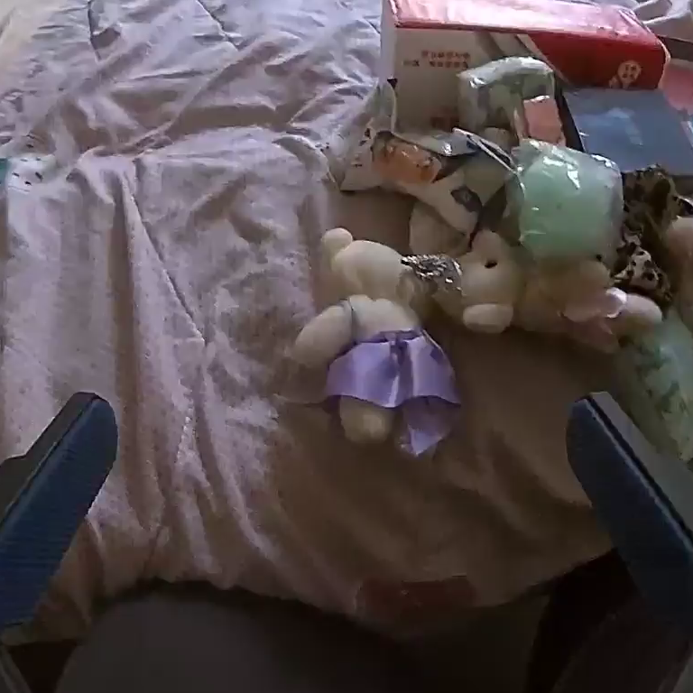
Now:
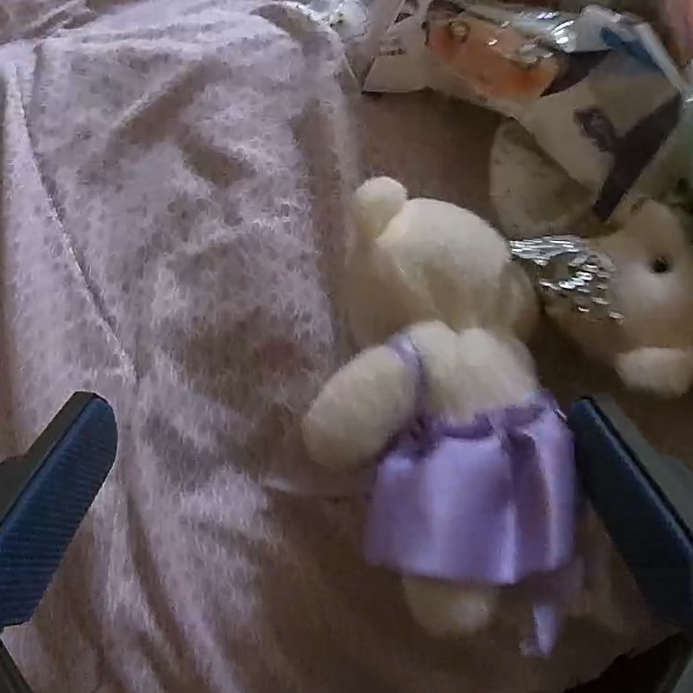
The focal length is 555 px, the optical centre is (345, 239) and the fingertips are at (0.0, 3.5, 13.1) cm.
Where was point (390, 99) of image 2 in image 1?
[357, 194]
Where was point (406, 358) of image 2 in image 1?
[345, 310]
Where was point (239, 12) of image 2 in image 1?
[265, 141]
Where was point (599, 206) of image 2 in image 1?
[471, 242]
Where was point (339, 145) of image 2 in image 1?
[322, 219]
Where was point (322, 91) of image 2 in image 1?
[314, 189]
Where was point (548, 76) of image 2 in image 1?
[435, 171]
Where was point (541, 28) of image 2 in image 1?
[436, 143]
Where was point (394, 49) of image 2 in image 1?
[357, 163]
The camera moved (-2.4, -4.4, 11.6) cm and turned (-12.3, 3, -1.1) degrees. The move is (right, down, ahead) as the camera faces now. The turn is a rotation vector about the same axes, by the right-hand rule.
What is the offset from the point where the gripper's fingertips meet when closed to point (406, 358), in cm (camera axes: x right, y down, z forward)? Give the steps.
In image 1: (345, 310)
Lens distortion: small
With the camera's turn undone = (345, 310) rotated by (12.3, -3, 1.1) degrees = (316, 190)
Disparity in y = 190 - 358 = -168 px
Pixels from centre = 190 - 239 = -49 px
Depth = (focal length * move down - pixels from centre * move ahead) / disparity = (555 * (-4.4) - (-49) * 11.6) / (-168) = (-2442 - (-568.4)) / (-168) = -1873.6 / (-168) = 11.2 cm
Right of the camera = (x - centre x) * depth / focal length = (406 - 345) * 11.2 / 555 = 1.2 cm
Down from the camera = (y - centre y) * depth / focal length = (358 - 239) * 11.2 / 555 = 2.4 cm
Offset = (right, down, depth) - fingertips = (1.2, 2.4, 11.2) - (0.0, 3.5, 13.1) = (1.2, -1.1, -1.9) cm
Between the fingers? maybe
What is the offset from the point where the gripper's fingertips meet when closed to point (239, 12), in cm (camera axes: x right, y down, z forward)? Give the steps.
In image 1: (265, 141)
Lens distortion: too large to triangulate
Depth: about 20.3 cm
Right of the camera: about -4.2 cm
Down from the camera: about -9.0 cm
Offset = (right, down, depth) - fingertips = (-4.2, -9.0, 20.3) - (0.0, 3.5, 13.1) = (-4.2, -12.5, 7.2) cm
Between the fingers? no
